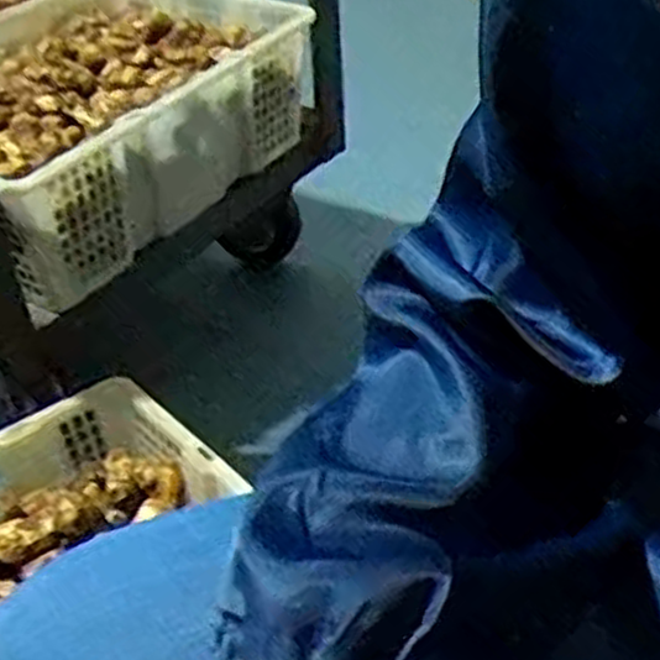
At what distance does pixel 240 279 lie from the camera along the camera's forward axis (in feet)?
3.98

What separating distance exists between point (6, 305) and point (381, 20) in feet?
2.19

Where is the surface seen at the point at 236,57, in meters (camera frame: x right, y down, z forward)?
(-0.098, -0.288, 1.020)

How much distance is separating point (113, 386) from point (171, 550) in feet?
2.04

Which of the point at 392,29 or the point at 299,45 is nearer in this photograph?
the point at 299,45

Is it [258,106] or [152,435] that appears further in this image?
[258,106]

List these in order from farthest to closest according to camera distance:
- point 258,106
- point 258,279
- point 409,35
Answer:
point 409,35 > point 258,279 > point 258,106

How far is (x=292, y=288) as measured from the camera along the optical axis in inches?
51.83

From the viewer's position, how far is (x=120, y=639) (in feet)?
1.09

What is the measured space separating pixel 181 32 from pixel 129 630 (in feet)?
3.04

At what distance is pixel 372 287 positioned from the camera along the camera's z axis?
373 millimetres

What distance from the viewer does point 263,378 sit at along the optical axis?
136.5 cm

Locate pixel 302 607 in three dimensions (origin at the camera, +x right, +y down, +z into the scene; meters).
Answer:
(-0.008, 0.081, 0.275)

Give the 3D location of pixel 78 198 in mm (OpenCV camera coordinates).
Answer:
(-232, -121, 892)

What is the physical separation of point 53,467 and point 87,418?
0.189ft

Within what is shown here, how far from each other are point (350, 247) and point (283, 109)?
12.22 inches

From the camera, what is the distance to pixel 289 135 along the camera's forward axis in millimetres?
1163

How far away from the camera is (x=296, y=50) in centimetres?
109.9

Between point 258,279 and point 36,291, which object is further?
point 258,279

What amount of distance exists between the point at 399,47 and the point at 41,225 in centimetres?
67.3

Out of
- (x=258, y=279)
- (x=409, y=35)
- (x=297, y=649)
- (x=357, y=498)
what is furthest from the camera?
(x=409, y=35)

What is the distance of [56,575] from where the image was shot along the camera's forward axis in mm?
359

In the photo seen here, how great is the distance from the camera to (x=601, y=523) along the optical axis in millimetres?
362
